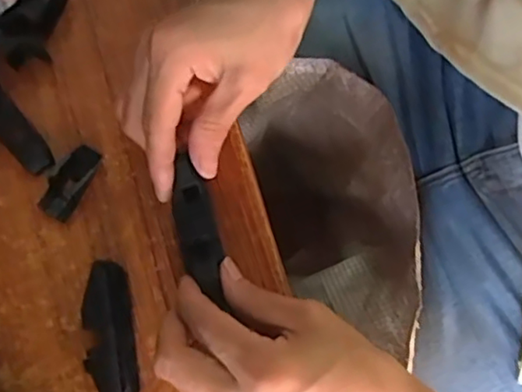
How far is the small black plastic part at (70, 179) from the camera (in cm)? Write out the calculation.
Opposite edges: (88, 145), (48, 216)
Actual size ~ 4.4 cm
Apparent size = sqrt((88 - 48)**2 + (216 - 145)**2) = 81 px
Focal length ~ 610 px
Depth = focal length * actual size / apparent size = 610 * 4.4 / 81 = 33.1 cm
